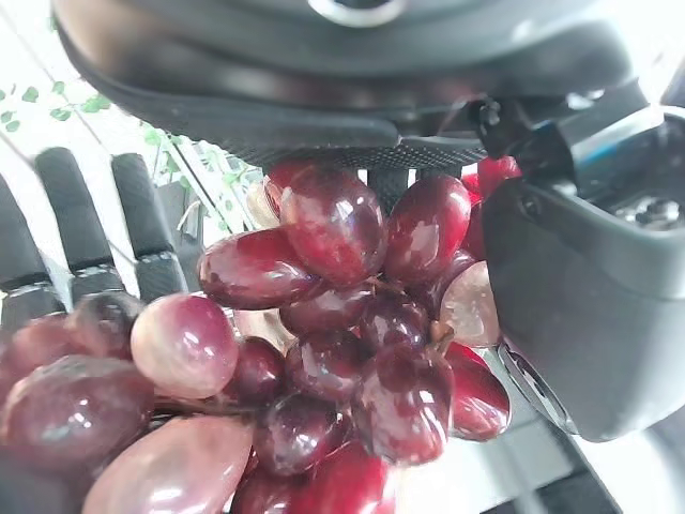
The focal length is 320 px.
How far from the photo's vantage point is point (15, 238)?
0.129m

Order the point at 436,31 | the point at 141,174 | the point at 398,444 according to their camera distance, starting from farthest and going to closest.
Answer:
the point at 141,174, the point at 398,444, the point at 436,31

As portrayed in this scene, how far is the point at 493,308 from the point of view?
7.4cm

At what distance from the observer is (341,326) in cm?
8.2

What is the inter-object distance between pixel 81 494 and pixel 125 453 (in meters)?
0.015

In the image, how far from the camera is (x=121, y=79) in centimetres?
4.5

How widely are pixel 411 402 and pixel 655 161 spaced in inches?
2.27

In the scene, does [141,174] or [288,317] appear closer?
[288,317]

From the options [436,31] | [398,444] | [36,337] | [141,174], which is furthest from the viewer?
[141,174]

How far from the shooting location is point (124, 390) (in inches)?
3.39

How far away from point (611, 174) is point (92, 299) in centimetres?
13.8

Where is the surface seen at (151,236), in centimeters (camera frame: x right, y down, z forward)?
(-9.8, -1.5, 15.3)

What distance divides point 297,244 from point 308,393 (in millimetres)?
36

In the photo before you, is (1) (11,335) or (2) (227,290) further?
(1) (11,335)

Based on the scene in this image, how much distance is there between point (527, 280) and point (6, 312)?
184mm

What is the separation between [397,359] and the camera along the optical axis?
0.072 metres

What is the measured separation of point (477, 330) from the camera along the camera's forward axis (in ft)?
0.256

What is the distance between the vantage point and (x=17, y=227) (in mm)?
130

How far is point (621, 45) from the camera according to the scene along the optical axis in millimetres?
40

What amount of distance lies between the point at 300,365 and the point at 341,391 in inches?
0.46

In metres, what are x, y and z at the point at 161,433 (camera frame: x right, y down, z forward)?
(-0.053, 0.044, 0.087)

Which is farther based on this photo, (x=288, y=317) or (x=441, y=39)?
(x=288, y=317)

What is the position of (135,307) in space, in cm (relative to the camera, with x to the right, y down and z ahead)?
(-7.0, 1.2, 10.3)
